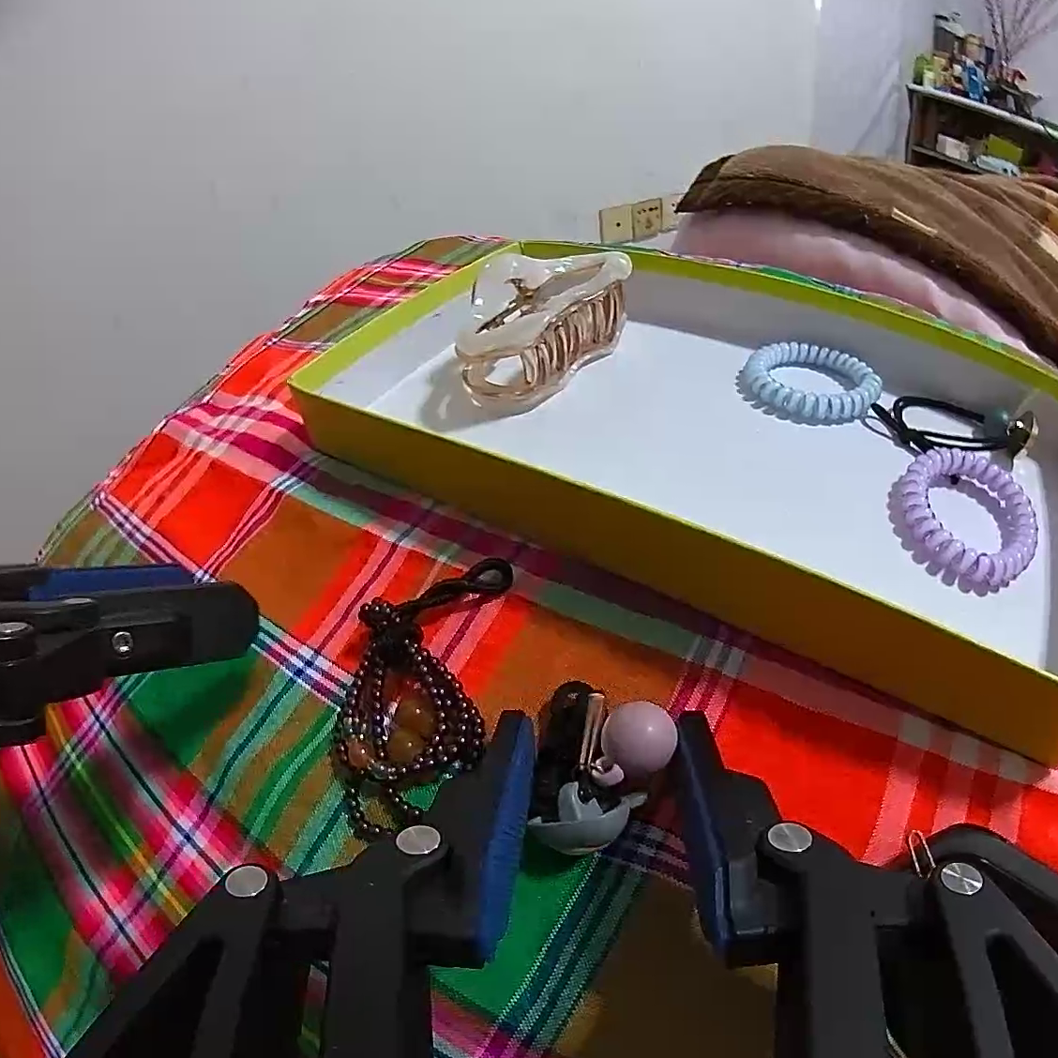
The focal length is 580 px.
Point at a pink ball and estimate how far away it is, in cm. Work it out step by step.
Pixel: (640, 735)
Endpoints: (614, 709), (665, 764)
Size in pixels = sqrt((665 - 614)^2 + (764 - 709)^2) = 75 px
Real size ≈ 1.4 cm
Distance from the camera = focal length * real size / size in pixels = 580 * 1.4 / 75 = 10.8 cm
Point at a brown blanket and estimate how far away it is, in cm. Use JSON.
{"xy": [1035, 249], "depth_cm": 38.0}
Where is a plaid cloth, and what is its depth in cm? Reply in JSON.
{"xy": [603, 1045], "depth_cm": 8.6}
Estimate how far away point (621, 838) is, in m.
0.113
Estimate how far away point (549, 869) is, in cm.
11.1
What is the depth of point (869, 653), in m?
0.121
